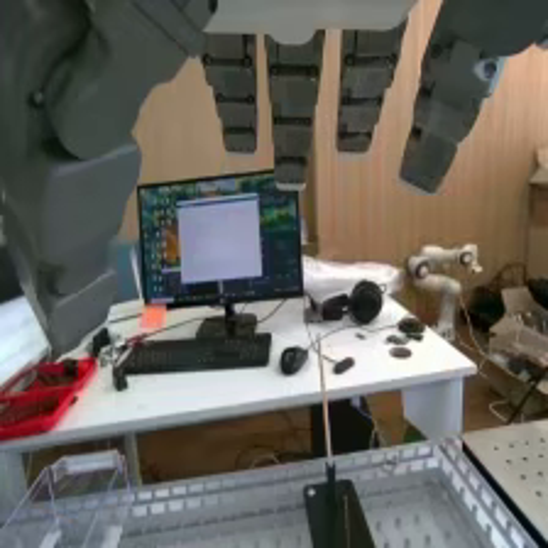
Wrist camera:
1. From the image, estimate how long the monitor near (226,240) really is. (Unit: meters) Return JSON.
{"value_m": 0.527}
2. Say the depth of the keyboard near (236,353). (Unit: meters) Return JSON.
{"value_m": 0.973}
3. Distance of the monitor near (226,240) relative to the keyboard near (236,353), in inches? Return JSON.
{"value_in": 11.6}
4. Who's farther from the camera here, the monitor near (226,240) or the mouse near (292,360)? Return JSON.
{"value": "monitor"}
